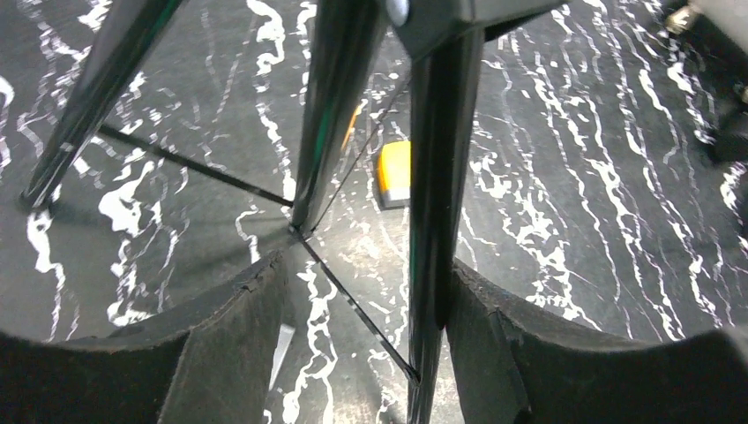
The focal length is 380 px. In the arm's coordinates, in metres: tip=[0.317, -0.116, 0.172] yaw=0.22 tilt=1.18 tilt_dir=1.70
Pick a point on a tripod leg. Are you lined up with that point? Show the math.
Tripod leg: at (447, 71)
Going straight down, the gripper lands at: (361, 261)
Gap right in the image ≈ -0.003 m
Gap up in the image ≈ 0.019 m
Image right, in the arm's axes = (cos(yaw), sin(yaw)) = (cos(0.22), sin(0.22)) = (0.976, 0.218)
Image up, in the arm's axes = (-sin(yaw), cos(yaw)) = (-0.218, 0.976)
Move = gap right × image right + gap up × image up = -0.003 × (0.976, 0.218) + 0.019 × (-0.218, 0.976) = (-0.007, 0.018) m
Goal = tip + move = (0.317, -0.116) + (-0.007, 0.018) = (0.310, -0.098) m
Distance to move = √((-0.007)² + 0.018²) = 0.019 m
Lined up (within 0.02 m)? 0.019 < 0.02, so yes
